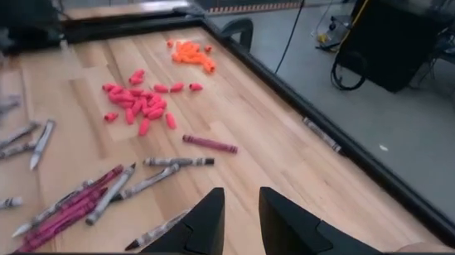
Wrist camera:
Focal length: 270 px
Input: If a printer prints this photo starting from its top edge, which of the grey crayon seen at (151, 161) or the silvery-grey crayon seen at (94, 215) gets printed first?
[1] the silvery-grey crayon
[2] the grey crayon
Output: 2
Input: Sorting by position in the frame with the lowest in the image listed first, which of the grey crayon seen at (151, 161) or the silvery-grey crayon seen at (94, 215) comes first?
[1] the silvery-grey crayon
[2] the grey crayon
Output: 1
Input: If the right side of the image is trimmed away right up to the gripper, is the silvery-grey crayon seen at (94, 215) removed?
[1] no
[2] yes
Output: 1
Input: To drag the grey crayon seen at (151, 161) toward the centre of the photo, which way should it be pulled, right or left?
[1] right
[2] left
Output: 1
